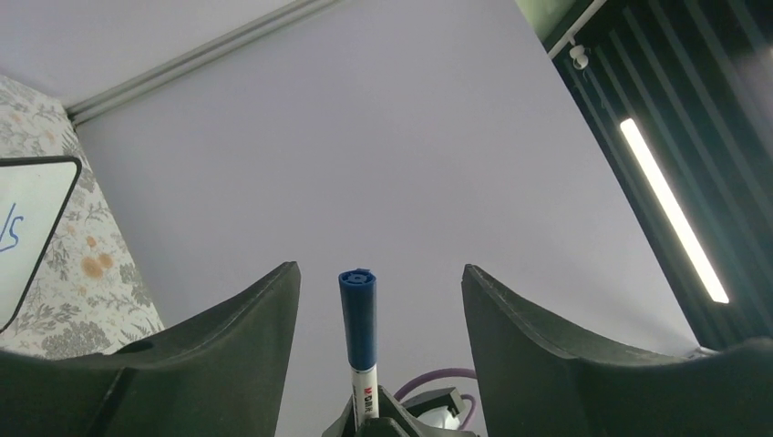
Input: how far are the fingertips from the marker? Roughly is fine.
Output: That's about 23 mm.
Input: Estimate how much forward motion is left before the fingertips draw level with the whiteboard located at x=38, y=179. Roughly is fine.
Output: Looks like 166 mm.
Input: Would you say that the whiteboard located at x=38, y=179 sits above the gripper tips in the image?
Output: Yes.
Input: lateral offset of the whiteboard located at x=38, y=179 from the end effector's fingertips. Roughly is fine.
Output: 306 mm to the left to line up with the whiteboard located at x=38, y=179.
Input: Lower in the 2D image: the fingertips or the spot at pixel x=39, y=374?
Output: The spot at pixel x=39, y=374 is lower in the 2D image.
